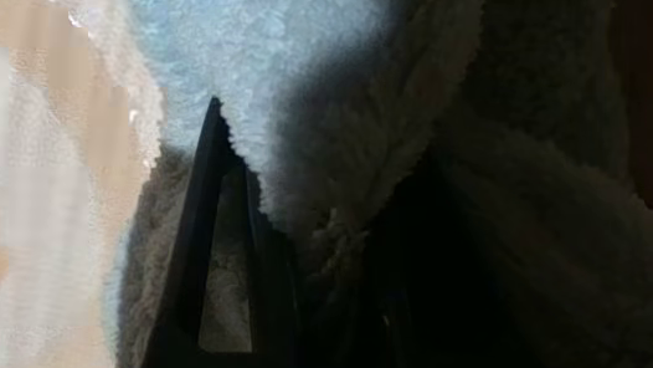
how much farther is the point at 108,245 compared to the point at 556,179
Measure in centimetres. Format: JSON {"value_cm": 5.8}
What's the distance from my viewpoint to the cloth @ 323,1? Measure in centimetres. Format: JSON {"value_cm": 9.5}
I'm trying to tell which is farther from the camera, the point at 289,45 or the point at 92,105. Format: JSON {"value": "point at 92,105"}
